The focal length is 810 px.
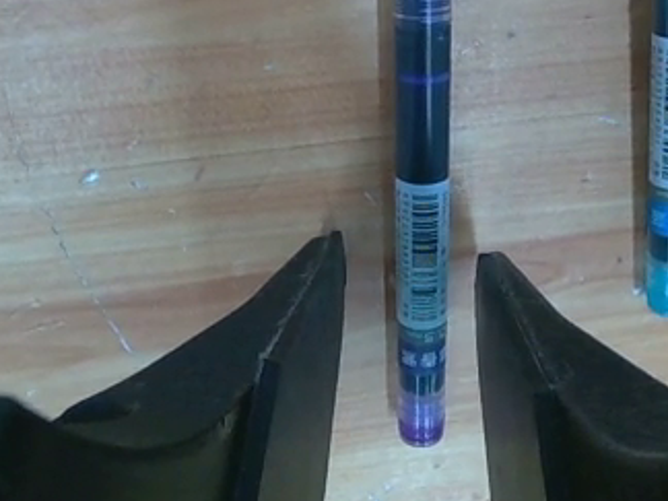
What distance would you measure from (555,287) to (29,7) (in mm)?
110

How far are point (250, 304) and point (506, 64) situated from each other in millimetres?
65

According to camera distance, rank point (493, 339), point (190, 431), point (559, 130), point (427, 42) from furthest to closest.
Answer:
point (559, 130), point (427, 42), point (493, 339), point (190, 431)

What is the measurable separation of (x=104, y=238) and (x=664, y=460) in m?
0.117

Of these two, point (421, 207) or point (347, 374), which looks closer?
point (421, 207)

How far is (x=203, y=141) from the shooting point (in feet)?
0.458

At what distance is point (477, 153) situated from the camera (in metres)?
0.148

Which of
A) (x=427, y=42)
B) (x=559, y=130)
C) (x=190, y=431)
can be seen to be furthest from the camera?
(x=559, y=130)

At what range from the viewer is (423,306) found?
0.151 metres

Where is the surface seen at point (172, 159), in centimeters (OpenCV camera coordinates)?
(-2.8, -1.6, 14.0)

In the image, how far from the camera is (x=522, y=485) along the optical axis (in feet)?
0.267

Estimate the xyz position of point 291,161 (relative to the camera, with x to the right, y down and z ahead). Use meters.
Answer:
(-0.007, -0.016, 0.144)

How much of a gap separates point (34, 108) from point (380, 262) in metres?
0.067

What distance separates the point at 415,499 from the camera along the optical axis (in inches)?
7.25

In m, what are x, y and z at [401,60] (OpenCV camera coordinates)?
(0.011, -0.032, 0.131)

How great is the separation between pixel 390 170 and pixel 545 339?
0.058m

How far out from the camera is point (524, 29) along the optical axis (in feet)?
0.453

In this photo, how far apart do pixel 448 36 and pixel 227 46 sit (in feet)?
0.120

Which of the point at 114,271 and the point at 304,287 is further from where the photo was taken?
the point at 114,271

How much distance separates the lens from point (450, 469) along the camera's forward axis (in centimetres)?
18.2

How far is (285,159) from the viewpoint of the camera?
5.64 inches

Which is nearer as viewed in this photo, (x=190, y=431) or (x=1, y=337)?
(x=190, y=431)

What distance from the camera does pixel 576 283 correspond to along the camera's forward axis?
164mm
